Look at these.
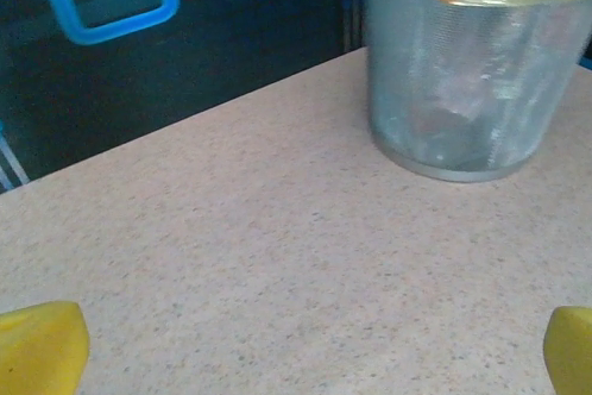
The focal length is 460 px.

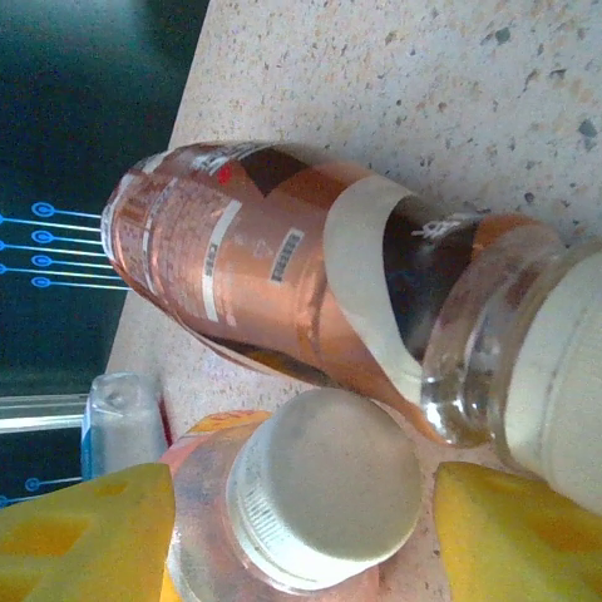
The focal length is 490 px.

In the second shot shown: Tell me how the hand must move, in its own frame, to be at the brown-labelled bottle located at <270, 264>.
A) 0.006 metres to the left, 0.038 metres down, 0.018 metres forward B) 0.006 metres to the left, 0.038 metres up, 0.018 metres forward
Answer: B
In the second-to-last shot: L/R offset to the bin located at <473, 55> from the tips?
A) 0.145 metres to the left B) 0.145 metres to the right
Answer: B
